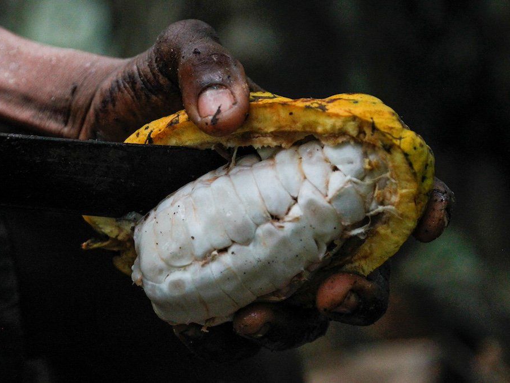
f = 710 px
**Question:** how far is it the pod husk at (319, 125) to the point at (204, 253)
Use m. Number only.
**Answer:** 0.093

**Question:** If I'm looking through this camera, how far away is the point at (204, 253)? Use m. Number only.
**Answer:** 0.389

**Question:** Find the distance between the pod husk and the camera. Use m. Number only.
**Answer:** 0.364

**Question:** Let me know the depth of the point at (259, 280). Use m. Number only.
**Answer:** 0.387

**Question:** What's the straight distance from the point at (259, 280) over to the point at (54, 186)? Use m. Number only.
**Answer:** 0.126

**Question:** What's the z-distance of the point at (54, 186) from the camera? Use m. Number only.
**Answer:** 0.398

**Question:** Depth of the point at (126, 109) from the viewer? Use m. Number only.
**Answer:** 0.544

